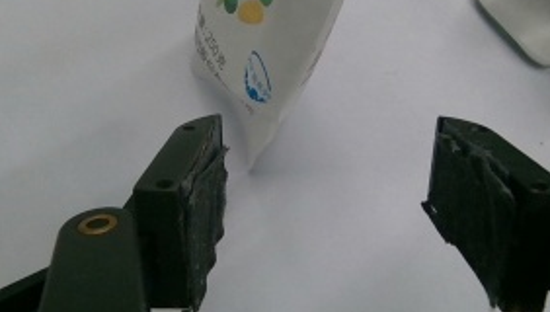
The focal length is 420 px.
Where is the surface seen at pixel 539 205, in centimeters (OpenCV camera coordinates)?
(4.5, 0.8, 7.0)

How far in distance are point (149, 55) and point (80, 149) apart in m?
0.051

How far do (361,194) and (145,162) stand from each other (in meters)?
0.090

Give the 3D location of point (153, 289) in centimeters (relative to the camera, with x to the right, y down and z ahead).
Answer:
(-2.1, 2.3, 7.6)

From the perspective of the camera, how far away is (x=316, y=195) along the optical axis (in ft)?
0.576

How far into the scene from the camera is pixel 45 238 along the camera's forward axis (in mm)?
143

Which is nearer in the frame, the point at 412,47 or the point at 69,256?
the point at 69,256

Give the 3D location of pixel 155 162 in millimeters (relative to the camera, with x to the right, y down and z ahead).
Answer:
(-23, 1, 80)

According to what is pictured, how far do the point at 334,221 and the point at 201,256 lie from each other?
98 millimetres

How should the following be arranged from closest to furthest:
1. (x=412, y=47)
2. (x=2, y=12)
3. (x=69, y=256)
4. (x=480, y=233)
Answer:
1. (x=69, y=256)
2. (x=480, y=233)
3. (x=2, y=12)
4. (x=412, y=47)

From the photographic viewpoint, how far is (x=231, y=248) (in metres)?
0.157

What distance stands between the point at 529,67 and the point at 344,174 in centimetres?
15.3

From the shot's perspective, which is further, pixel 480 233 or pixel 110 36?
pixel 110 36

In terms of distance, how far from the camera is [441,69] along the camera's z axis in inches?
8.96

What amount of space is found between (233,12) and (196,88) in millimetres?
49

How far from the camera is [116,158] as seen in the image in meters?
0.160

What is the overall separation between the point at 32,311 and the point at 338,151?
140 mm

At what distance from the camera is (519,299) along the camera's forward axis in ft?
0.253

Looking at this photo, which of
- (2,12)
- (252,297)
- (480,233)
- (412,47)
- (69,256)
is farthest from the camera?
(412,47)

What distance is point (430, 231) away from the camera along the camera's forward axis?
182 mm

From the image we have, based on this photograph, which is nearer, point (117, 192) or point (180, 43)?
point (117, 192)

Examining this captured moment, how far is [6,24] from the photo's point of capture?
17.2 centimetres

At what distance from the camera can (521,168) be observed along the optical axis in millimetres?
77
